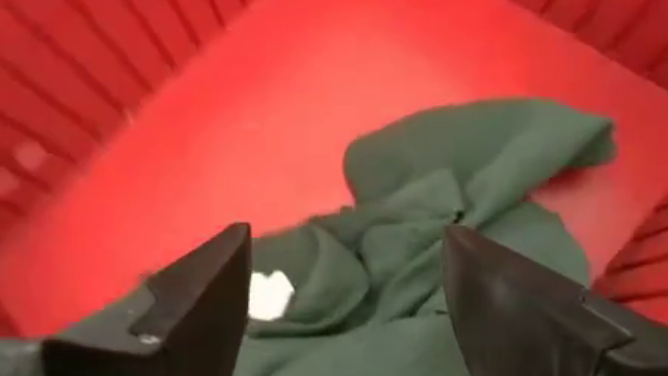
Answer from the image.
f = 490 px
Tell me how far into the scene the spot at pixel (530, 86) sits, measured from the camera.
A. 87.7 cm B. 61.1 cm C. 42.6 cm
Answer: C.
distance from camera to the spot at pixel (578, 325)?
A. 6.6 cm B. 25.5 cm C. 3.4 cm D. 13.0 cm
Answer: A.
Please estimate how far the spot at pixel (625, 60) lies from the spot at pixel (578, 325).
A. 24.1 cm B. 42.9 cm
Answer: B.
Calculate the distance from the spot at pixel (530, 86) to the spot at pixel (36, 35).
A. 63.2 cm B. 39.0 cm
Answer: B.
